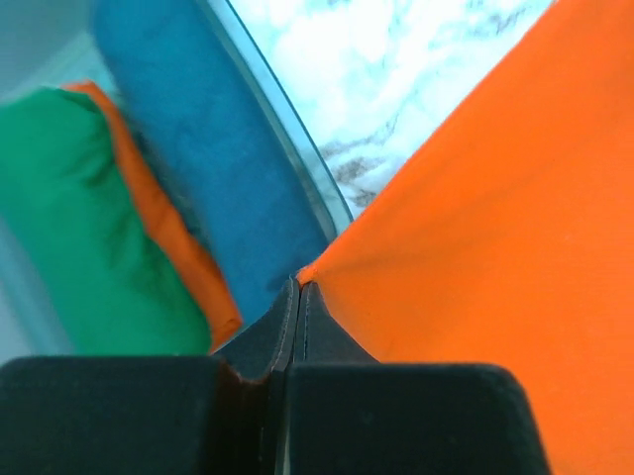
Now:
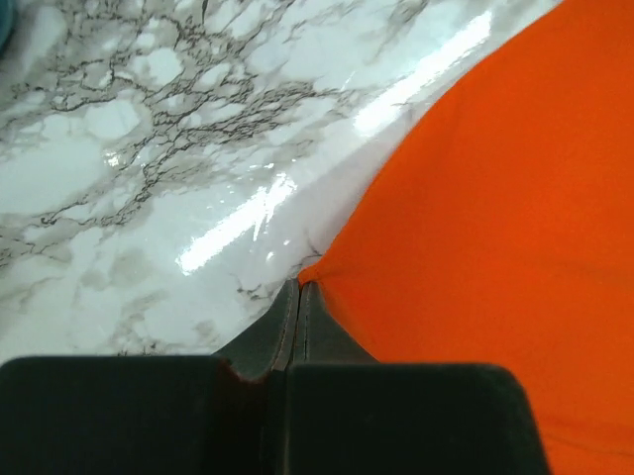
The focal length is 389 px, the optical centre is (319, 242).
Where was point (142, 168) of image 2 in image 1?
hidden
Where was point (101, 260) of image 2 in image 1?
hidden
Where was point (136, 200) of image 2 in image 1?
hidden
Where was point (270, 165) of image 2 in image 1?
hidden
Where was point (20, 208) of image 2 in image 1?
hidden
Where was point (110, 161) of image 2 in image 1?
hidden
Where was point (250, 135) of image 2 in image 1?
hidden
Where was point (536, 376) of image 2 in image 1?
out of view
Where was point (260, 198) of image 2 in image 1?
hidden
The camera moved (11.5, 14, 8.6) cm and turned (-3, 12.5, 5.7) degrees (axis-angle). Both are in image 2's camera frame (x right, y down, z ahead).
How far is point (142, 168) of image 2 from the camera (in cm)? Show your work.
Same point in image 1: hidden, so can't triangulate
Estimated depth ~ 23.8 cm
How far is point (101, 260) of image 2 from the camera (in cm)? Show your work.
Same point in image 1: hidden, so can't triangulate
Estimated depth ~ 24.1 cm
